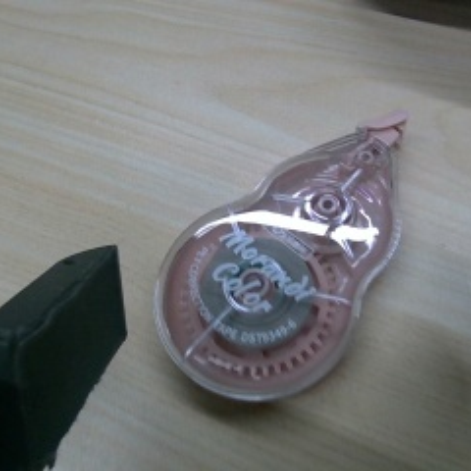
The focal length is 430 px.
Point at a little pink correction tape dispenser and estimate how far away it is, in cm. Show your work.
Location: (275, 261)
Edge pixels: (173, 356), (393, 209)
Span in pixels = √((393 − 173)² + (356 − 209)²) = 265 px
True span ≈ 7.1 cm
Distance from the camera = focal length × true span / span in pixels = 430 × 7.1 / 265 = 11.5 cm
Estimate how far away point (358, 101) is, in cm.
14.8
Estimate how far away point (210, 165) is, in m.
0.141
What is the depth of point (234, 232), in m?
0.114
